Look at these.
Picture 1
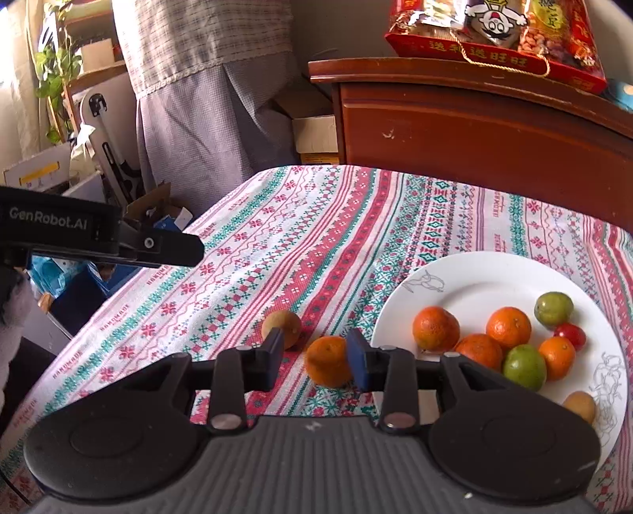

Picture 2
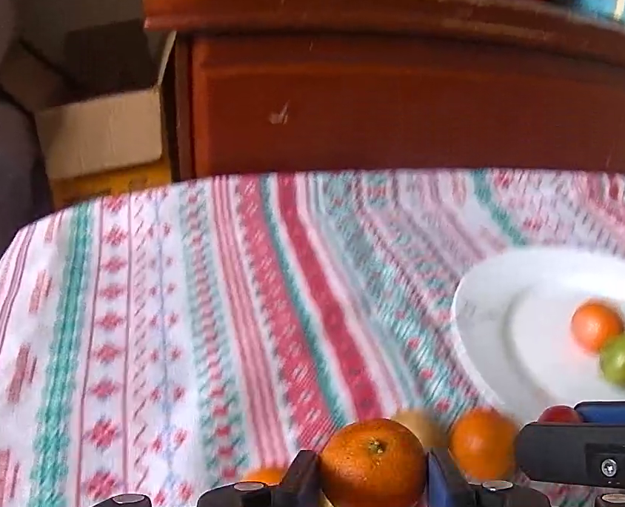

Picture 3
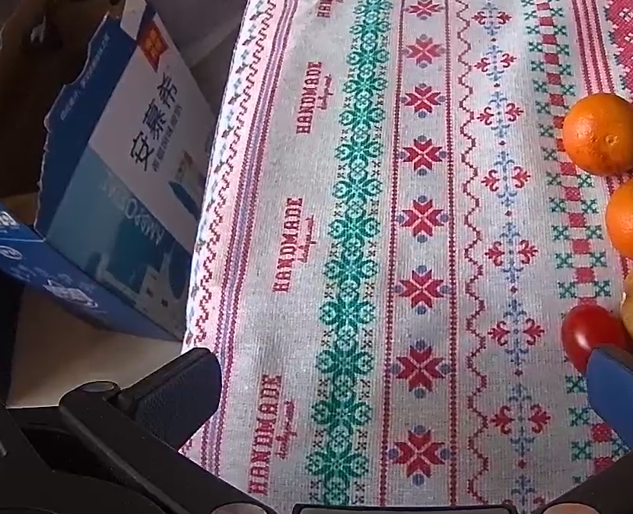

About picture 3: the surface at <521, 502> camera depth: 15.4 cm
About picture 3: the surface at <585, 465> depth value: 15.4 cm
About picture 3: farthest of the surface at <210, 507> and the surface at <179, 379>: The surface at <179, 379>
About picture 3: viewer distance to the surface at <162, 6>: 50.8 cm
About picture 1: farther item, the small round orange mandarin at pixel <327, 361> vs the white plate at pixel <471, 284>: The white plate
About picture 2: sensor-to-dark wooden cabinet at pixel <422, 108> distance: 42.0 cm
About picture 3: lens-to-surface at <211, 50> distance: 56.6 cm
